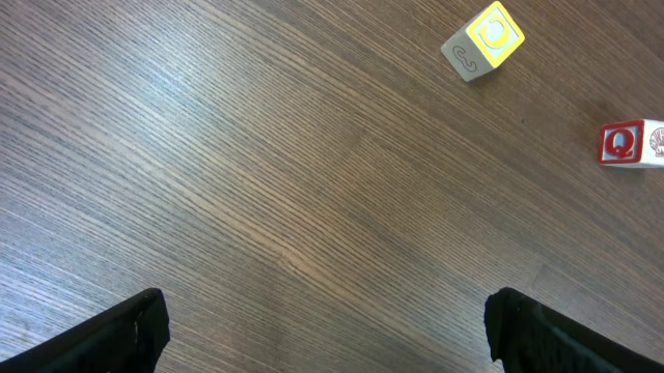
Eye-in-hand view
Would nudging the letter-A cube seen at x=490, y=36 leftward in the camera's view give it more room from the red-faced cube seen at x=633, y=139? Answer: Yes
The letter-A cube seen at x=490, y=36 should sit in the middle of the final image. Trimming is not allowed, only adding canvas: which side, right or left? Answer: Right
